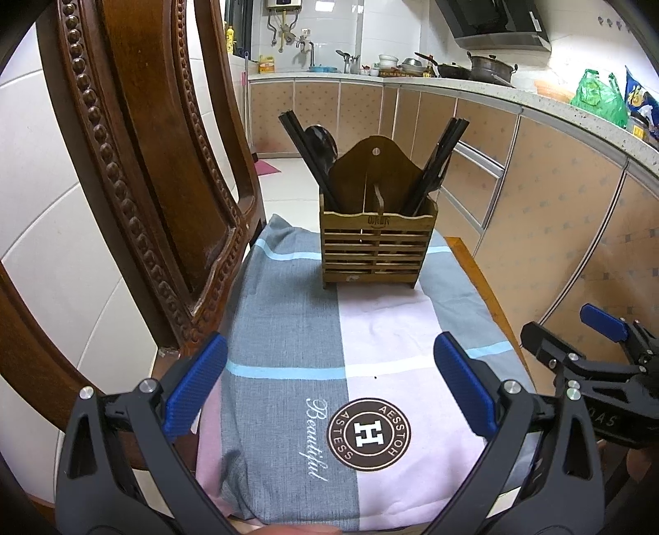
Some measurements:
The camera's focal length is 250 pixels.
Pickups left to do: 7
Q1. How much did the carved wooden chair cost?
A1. The photo can't tell me what the chair cost.

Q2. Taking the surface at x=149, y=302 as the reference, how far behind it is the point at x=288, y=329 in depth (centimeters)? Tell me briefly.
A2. My estimate is 15.5 centimetres.

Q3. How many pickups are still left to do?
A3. There are 7 pickups left to do.

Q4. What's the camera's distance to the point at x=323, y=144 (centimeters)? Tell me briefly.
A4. Depth: 27.4 centimetres.

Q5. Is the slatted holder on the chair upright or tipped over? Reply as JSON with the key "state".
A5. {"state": "upright"}

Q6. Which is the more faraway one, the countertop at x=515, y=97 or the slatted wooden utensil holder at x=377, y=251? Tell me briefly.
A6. The more distant is the countertop.

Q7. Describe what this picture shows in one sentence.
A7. Two black gripper jaws with blue pads reach toward a cloth-covered wooden chair holding a slatted utensil holder, with a tiled kitchen behind it.

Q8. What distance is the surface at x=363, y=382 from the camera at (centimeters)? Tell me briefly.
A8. The depth is 25.2 centimetres.

